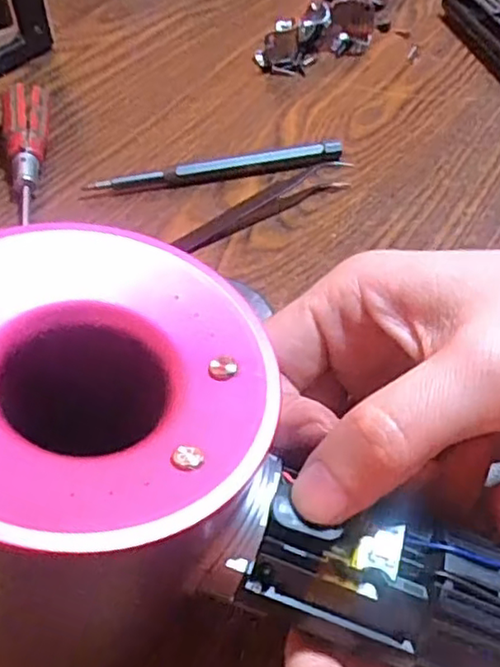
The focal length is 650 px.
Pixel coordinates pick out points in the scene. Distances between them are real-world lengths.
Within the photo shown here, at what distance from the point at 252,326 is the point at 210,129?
0.269 metres

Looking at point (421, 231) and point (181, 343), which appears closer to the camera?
point (181, 343)

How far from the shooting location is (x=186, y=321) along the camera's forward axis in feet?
0.478

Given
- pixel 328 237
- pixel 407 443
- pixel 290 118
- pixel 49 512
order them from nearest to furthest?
pixel 49 512 → pixel 407 443 → pixel 328 237 → pixel 290 118

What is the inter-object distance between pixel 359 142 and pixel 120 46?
201mm

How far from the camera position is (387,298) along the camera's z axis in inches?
6.25

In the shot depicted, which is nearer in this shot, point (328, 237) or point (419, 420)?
point (419, 420)

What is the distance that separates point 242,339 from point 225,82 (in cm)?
32.2

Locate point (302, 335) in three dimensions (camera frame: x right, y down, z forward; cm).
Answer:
(1.3, 0.0, 16.6)

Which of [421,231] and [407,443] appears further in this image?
[421,231]

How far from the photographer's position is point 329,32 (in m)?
0.446

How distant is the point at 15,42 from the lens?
1.393ft

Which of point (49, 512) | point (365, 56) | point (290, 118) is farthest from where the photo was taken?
point (365, 56)

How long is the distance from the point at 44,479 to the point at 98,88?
361 mm

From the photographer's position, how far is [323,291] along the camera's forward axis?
6.55 inches

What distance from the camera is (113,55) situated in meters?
0.446

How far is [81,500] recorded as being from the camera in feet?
0.361

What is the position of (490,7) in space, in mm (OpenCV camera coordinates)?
(173, -235, 462)

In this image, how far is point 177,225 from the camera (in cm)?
32.2

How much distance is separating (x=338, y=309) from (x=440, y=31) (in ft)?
1.266

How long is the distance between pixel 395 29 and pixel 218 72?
0.144 m

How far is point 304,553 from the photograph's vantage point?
141 mm

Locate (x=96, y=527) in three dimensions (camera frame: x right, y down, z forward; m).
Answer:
(-0.025, 0.031, 0.106)
